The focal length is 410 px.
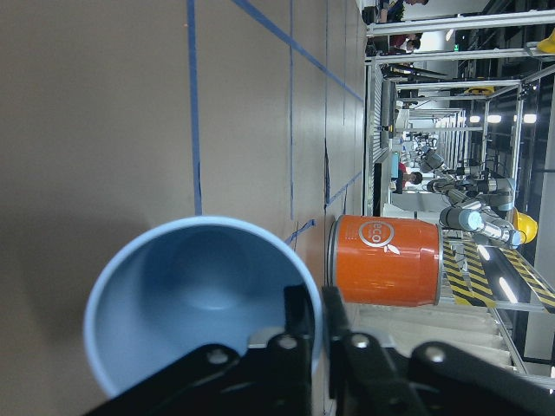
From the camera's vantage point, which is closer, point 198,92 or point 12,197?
point 12,197

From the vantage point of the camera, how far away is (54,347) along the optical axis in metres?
0.168

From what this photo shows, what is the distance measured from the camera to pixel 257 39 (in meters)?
0.363

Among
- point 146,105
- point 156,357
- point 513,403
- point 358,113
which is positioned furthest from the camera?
point 358,113

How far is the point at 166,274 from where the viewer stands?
192mm

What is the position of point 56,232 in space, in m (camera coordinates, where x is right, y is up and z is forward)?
(-0.093, -0.011, 0.166)

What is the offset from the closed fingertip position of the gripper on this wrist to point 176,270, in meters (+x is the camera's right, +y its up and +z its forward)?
(-0.064, 0.007, 0.038)

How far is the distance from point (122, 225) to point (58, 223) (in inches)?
1.58

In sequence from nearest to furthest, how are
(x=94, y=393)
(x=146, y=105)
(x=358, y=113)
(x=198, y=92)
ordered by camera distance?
(x=94, y=393), (x=146, y=105), (x=198, y=92), (x=358, y=113)

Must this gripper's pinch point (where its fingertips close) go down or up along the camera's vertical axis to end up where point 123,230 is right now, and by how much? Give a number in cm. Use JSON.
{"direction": "up", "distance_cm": 2.6}

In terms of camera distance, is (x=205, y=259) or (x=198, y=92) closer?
(x=205, y=259)

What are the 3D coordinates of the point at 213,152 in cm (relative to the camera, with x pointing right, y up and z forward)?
(-5.1, 3.9, 29.5)

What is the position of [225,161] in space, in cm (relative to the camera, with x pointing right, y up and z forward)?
(-4.6, 3.5, 31.4)

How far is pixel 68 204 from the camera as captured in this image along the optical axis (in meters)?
0.171

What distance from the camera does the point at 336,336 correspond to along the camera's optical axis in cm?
11.6

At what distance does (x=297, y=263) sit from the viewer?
5.82 inches

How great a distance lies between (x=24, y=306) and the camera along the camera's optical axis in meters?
0.154

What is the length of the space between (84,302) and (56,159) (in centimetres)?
6.6

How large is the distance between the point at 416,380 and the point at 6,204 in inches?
5.74

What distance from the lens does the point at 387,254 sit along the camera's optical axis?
29.04 inches

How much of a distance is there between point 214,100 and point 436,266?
56.0cm

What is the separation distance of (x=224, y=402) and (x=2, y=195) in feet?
0.359

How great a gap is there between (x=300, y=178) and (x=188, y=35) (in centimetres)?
31.1

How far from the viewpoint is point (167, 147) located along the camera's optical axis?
0.781 ft

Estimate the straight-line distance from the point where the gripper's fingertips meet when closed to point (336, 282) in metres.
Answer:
0.631

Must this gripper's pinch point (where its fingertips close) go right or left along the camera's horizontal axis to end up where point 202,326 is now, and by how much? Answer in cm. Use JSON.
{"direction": "left", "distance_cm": 5.1}

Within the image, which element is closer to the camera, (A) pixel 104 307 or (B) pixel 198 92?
(A) pixel 104 307
